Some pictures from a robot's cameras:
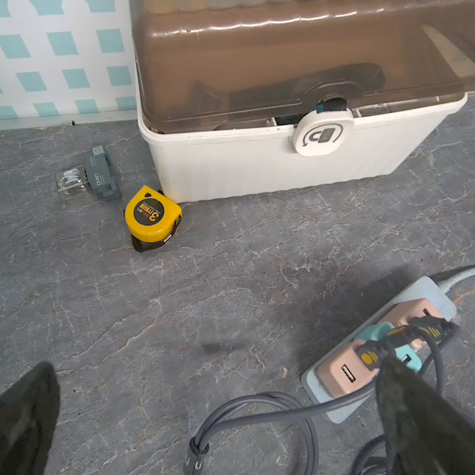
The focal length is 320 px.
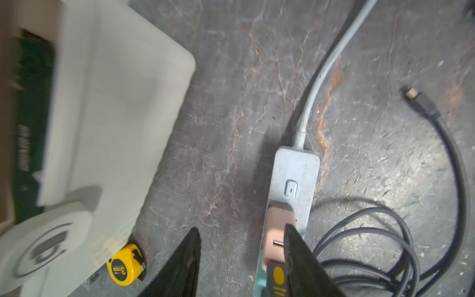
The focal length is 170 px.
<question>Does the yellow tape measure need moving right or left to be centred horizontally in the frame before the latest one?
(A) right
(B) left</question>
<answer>(A)</answer>
